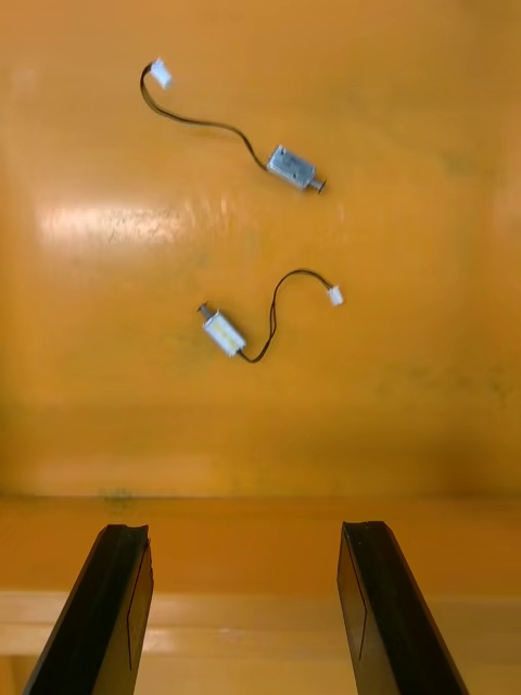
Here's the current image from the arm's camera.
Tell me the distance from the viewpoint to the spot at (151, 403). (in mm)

Around 224 millimeters.

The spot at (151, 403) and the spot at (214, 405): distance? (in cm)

Roughly 3.3 centimeters in a straight line.

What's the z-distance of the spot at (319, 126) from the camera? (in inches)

The camera is 7.8 inches from the spot at (319, 126).

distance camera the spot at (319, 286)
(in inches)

I'd say 8.2 inches.

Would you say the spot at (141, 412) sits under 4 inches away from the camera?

nope

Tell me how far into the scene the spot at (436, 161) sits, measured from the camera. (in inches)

7.8 inches, roughly.

